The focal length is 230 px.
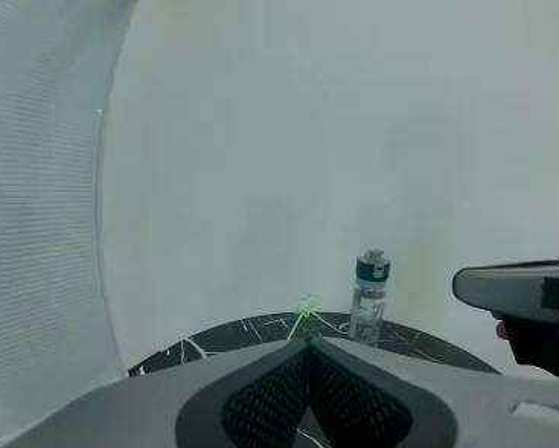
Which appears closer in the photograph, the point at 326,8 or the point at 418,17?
the point at 418,17

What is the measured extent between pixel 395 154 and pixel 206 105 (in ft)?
2.501

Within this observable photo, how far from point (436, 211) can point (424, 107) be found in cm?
35.8

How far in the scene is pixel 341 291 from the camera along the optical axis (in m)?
0.792

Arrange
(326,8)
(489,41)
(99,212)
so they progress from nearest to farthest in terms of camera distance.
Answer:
(489,41), (326,8), (99,212)

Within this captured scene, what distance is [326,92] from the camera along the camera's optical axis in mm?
750

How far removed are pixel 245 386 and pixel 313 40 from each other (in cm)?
103.4

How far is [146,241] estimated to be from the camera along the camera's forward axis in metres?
0.994

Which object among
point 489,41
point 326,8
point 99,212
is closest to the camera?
point 489,41

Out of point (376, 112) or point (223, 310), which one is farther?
point (223, 310)

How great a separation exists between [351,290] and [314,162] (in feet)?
1.566

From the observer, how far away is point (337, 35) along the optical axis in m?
0.713

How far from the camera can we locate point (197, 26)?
0.869 metres

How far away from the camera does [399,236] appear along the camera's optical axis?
2.318ft

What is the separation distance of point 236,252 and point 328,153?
1.671 ft

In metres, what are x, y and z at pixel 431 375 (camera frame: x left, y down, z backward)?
(-0.048, 0.050, -0.057)

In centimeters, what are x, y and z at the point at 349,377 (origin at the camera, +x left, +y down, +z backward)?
(-2.4, 5.6, -7.2)

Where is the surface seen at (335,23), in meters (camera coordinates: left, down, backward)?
(-0.199, -0.787, -0.709)

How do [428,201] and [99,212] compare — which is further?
[99,212]

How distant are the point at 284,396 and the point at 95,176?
1.299 m

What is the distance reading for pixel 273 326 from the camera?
0.626m

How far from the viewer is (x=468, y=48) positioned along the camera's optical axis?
53.2 cm

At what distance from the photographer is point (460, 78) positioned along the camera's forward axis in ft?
1.853
